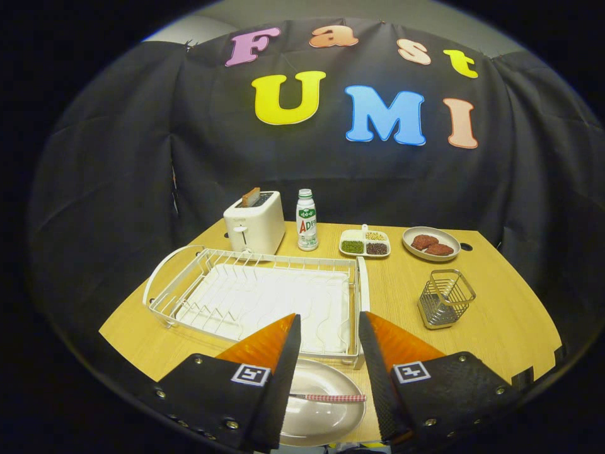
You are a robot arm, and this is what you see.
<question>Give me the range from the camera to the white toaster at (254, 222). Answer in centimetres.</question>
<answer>51 centimetres</answer>
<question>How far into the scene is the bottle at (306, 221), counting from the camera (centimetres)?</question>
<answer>57 centimetres</answer>
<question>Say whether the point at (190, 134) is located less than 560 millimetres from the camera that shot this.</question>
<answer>No</answer>
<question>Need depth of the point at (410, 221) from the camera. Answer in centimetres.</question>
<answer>84 centimetres</answer>
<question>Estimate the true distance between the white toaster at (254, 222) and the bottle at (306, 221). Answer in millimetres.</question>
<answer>144 millimetres</answer>
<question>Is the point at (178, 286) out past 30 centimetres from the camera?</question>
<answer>Yes</answer>
